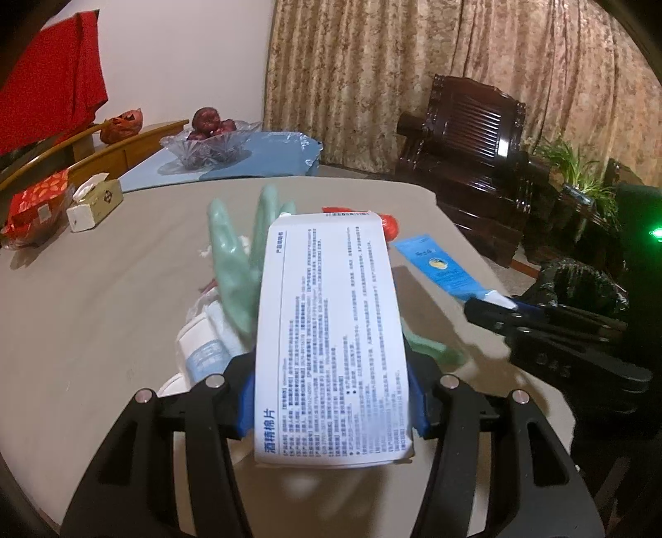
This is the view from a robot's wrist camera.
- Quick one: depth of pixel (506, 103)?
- 1161 mm
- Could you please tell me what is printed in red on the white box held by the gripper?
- The printing on the white box is actually blue, not red, and it is mostly small Chinese text.
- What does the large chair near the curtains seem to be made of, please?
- Dark, polished wood
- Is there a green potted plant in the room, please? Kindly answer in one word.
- Yes
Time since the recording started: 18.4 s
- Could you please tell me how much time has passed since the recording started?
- 18.4 seconds have passed since the recording started.
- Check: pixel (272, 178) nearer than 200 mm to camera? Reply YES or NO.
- NO
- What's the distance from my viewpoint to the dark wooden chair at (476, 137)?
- 1372 mm
